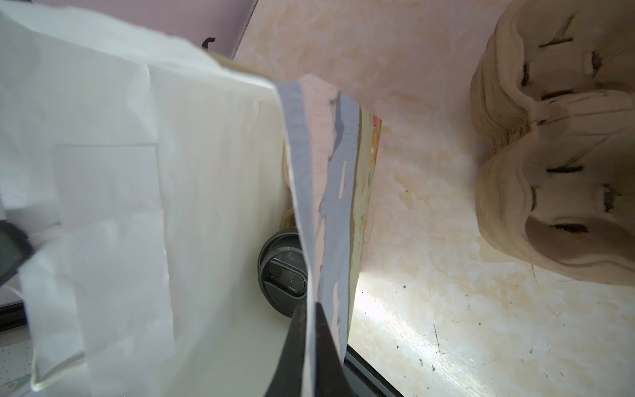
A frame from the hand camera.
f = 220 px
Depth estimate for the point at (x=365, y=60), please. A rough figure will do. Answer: 0.36m
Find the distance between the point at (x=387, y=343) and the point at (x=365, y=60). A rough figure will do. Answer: 0.40m
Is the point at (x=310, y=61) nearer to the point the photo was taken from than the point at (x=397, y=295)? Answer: nope
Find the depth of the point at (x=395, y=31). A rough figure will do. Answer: 0.34m
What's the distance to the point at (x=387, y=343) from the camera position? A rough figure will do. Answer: 0.31m
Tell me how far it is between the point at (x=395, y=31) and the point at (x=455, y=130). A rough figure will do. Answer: 0.17m
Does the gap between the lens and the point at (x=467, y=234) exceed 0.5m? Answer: nope
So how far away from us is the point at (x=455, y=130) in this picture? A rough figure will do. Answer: 0.30m
